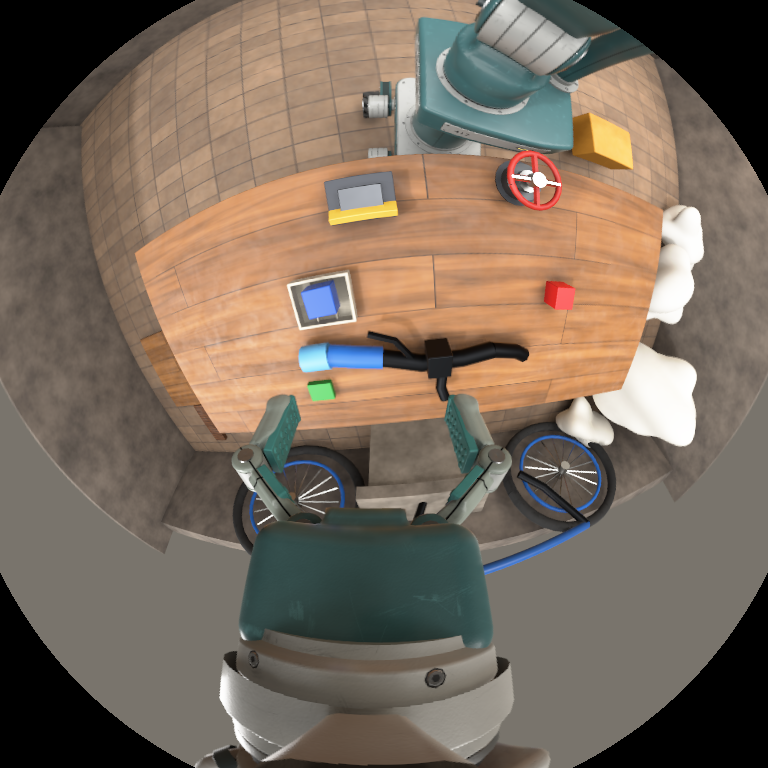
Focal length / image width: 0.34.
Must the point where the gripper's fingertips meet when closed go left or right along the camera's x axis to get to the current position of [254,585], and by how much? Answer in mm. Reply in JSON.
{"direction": "left", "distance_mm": 23}

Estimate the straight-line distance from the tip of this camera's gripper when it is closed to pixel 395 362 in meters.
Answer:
0.406

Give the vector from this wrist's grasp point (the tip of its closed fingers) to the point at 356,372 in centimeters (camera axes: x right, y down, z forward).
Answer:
(-5.8, -3.7, 47.6)

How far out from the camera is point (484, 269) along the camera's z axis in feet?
1.476

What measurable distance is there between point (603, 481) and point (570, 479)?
29.8 cm

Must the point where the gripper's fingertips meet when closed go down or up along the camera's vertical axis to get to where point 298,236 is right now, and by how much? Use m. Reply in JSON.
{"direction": "up", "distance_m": 0.286}

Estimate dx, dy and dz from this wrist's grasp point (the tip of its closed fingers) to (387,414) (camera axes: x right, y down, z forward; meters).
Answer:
(0.015, 0.070, 0.556)

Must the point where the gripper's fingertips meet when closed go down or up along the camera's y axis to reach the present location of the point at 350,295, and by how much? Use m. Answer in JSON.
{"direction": "up", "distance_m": 0.175}

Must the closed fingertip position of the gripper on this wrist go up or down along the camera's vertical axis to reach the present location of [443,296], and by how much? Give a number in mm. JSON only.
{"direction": "up", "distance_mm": 186}

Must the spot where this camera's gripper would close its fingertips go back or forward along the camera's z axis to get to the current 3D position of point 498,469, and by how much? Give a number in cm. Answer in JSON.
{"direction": "back", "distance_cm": 3.9}

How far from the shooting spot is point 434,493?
121.9cm

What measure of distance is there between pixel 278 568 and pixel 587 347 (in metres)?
0.781

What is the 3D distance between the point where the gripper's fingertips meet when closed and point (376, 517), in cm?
6.5

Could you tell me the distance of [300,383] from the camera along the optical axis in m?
0.613

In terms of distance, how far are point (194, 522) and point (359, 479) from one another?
1.418 m

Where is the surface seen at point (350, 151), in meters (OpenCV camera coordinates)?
(-0.150, -1.040, 0.815)

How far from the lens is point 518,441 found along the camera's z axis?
1.634 meters

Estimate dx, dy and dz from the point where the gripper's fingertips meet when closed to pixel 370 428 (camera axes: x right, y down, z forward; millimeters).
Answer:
(-91, 307, 1700)

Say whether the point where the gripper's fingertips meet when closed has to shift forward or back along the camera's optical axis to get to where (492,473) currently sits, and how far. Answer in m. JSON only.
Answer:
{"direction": "back", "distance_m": 0.039}

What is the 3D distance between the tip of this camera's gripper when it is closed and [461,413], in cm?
4.1
